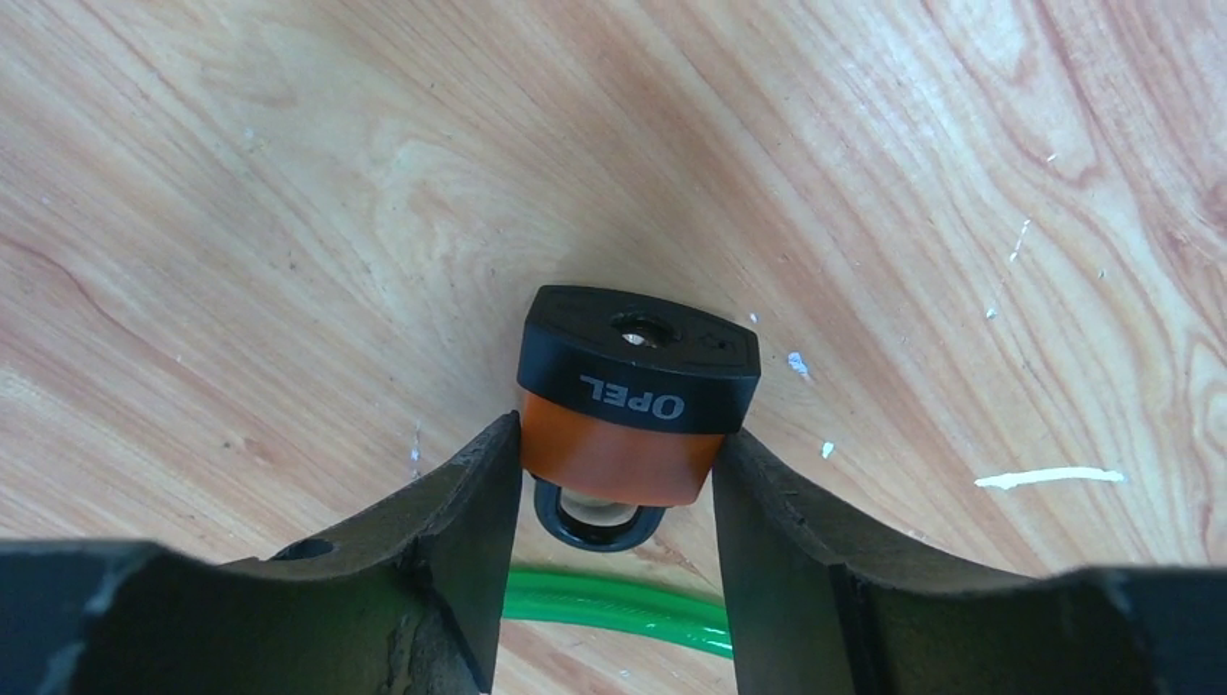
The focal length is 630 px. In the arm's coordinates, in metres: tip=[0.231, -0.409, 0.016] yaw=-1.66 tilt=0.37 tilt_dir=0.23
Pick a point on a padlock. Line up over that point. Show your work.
Padlock: at (637, 365)
Spot straight below the gripper: (619, 426)
Gap right in the picture ≈ 0.005 m
Gap up in the picture ≈ 0.032 m
Picture right, in the arm's axes = (cos(yaw), sin(yaw)) = (cos(-1.66), sin(-1.66)) = (-0.089, -0.996)
Picture up, in the arm's axes = (-sin(yaw), cos(yaw)) = (0.996, -0.089)
Move = gap right × picture right + gap up × picture up = 0.005 × (-0.089, -0.996) + 0.032 × (0.996, -0.089) = (0.031, -0.008) m
Target = tip + move = (0.231, -0.409) + (0.031, -0.008) = (0.262, -0.417) m
Distance to move = √(0.031² + (-0.008)²) = 0.032 m
Already lined up (within 0.02 m)? 0.032 ≥ 0.02, so no
